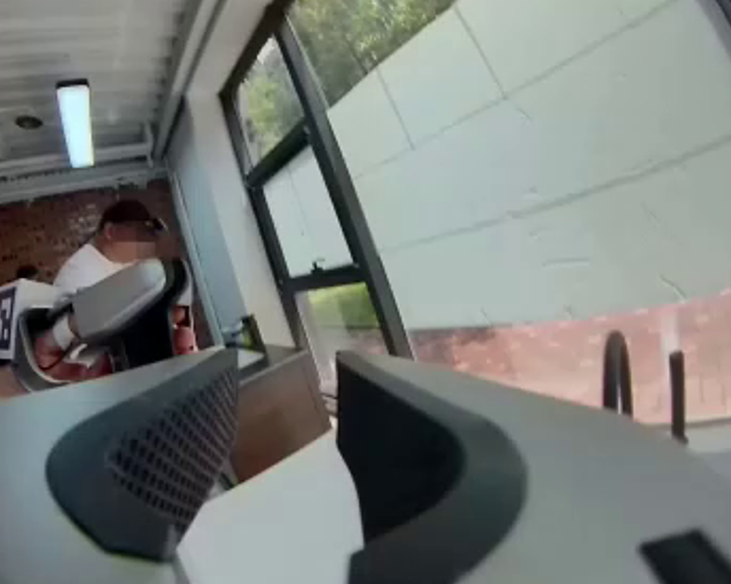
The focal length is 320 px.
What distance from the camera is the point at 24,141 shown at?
151.4cm

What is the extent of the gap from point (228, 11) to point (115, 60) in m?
0.989

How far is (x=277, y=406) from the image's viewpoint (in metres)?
1.253

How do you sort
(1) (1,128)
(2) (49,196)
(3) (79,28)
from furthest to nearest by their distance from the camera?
(2) (49,196) → (1) (1,128) → (3) (79,28)

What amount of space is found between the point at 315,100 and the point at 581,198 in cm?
126.1

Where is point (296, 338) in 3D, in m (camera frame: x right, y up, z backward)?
(-0.493, -0.354, -2.384)

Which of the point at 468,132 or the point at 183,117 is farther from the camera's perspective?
the point at 183,117

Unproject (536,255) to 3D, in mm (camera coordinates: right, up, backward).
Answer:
(582, 97, -1083)

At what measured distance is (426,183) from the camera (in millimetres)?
1266

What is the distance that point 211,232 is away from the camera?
7.331ft

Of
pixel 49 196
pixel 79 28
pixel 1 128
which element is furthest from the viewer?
pixel 49 196

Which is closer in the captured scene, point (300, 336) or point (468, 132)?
point (468, 132)

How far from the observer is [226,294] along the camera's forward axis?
2354mm

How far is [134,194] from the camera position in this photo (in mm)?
2654

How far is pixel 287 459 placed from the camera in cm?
92.6

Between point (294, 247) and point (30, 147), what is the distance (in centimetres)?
257.6

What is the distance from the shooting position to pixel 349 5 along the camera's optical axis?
3.600 feet

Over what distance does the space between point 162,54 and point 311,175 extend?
1491 mm

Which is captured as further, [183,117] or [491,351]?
[183,117]

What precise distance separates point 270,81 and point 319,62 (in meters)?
0.505

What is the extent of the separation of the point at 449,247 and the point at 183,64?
6.769ft

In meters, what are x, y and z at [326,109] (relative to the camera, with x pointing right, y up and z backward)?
(-0.172, 0.927, -1.458)

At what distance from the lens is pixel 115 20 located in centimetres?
104.8
